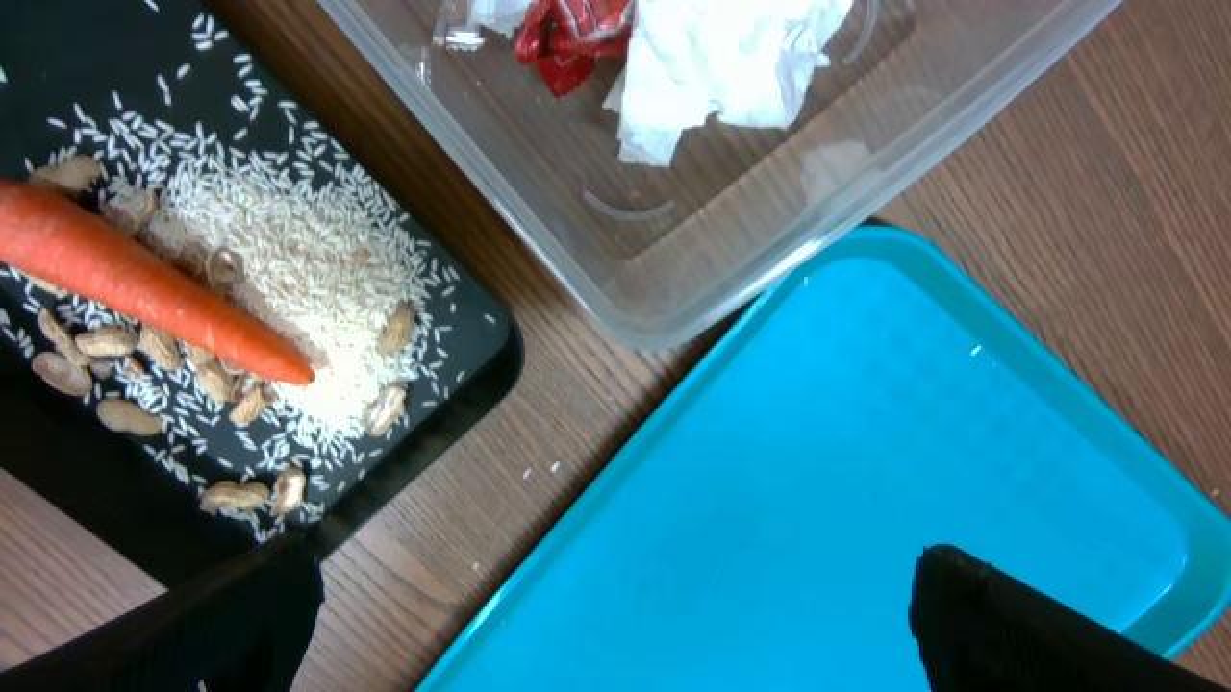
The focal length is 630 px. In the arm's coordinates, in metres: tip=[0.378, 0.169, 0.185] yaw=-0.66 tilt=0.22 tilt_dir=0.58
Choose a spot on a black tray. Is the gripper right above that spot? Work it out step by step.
Black tray: pixel (87, 49)
Spot straight below the gripper: (585, 320)
Offset right in the image ≈ -0.190 m
Offset up in the image ≈ 0.107 m
Image right, in the arm's axes = (cos(yaw), sin(yaw)) = (cos(-0.66), sin(-0.66)) = (0.790, -0.613)
Image up, in the arm's axes = (-sin(yaw), cos(yaw)) = (0.613, 0.790)
Move = offset right · image right + offset up · image up = -0.190 · (0.790, -0.613) + 0.107 · (0.613, 0.790) = (-0.085, 0.201) m
Target = tip + move = (0.378, 0.169) + (-0.085, 0.201) = (0.293, 0.370) m
Length of the move = √((-0.085)² + 0.201²) = 0.218 m
Lined up (within 0.02 m)? 0.218 ≥ 0.02, so no
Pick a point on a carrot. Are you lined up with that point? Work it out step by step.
Carrot: pixel (62, 243)
Spot straight below the gripper: (585, 320)
Offset right in the image ≈ -0.191 m
Offset up in the image ≈ 0.036 m
Image right, in the arm's axes = (cos(yaw), sin(yaw)) = (cos(-0.66), sin(-0.66)) = (0.790, -0.613)
Image up, in the arm's axes = (-sin(yaw), cos(yaw)) = (0.613, 0.790)
Move = offset right · image right + offset up · image up = -0.191 · (0.790, -0.613) + 0.036 · (0.613, 0.790) = (-0.129, 0.146) m
Target = tip + move = (0.378, 0.169) + (-0.129, 0.146) = (0.249, 0.315) m
Length of the move = √((-0.129)² + 0.146²) = 0.195 m
Lined up (within 0.02 m)? 0.195 ≥ 0.02, so no
